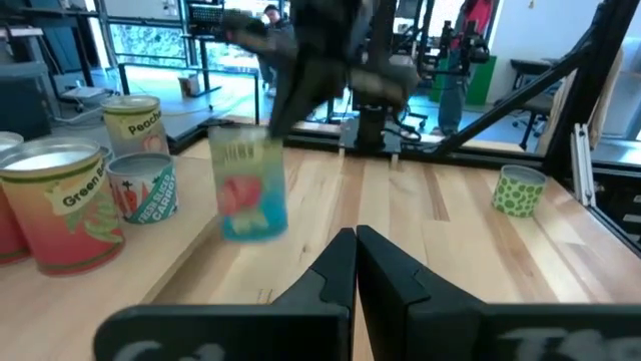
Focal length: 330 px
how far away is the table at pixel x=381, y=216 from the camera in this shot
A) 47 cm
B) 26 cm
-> A
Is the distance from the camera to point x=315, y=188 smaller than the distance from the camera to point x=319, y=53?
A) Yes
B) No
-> B
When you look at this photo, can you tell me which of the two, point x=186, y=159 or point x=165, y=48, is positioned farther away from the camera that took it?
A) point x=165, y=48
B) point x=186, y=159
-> A
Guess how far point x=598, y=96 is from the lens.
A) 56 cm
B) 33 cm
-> A
